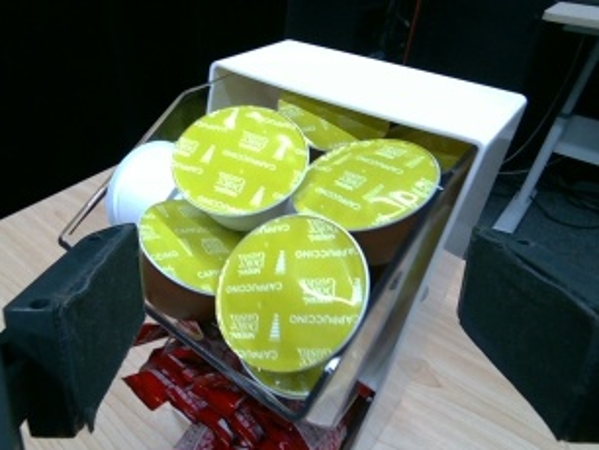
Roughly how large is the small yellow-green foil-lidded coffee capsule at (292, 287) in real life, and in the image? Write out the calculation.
Physical size: about 5.2 cm
Endpoints: (292, 216), (292, 370)
Size in pixels = 370 - 216 = 154 px
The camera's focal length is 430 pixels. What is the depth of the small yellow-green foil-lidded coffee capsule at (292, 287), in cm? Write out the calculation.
Distance = focal length * physical size / size in pixels = 430 * 5.2 / 154 = 14.5 cm
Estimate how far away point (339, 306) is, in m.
0.128
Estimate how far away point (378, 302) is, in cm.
13.5
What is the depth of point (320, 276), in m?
0.135
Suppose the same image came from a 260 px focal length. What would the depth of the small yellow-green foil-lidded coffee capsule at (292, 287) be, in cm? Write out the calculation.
Distance = focal length * physical size / size in pixels = 260 * 5.2 / 154 = 8.8 cm
